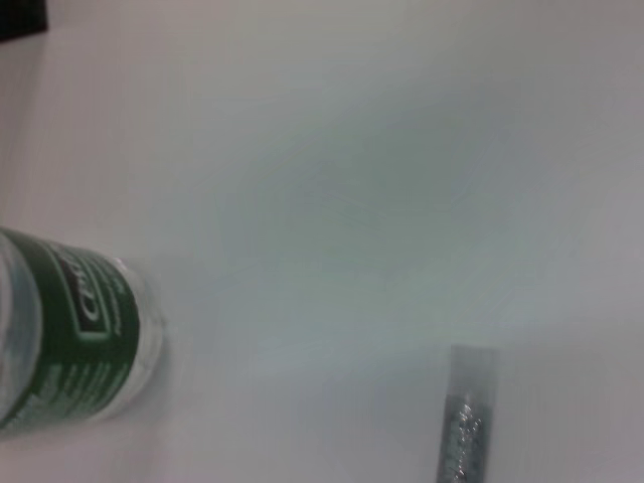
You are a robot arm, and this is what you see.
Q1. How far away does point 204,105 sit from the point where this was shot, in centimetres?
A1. 24.0 centimetres

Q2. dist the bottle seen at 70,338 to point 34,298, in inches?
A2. 0.6 inches

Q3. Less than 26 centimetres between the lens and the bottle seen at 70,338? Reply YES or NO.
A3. YES

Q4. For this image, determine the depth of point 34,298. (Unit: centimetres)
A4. 15.0 centimetres

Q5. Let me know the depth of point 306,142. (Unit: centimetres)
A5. 23.0 centimetres

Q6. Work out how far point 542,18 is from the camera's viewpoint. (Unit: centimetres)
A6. 22.3 centimetres

